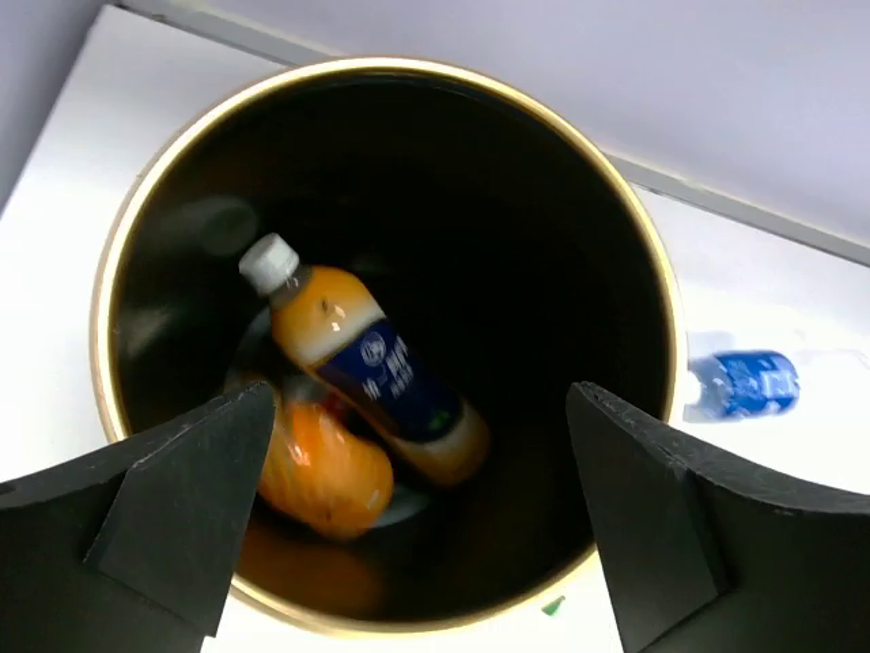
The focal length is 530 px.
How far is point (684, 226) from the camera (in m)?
0.566
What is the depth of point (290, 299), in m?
0.293
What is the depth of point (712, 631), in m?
0.075
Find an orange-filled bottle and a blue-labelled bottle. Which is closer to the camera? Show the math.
Orange-filled bottle: pixel (331, 327), depth ~ 29.6 cm
Blue-labelled bottle: pixel (732, 384), depth ~ 46.9 cm
Comparison: 29.6 < 46.9
Closer to the camera: orange-filled bottle
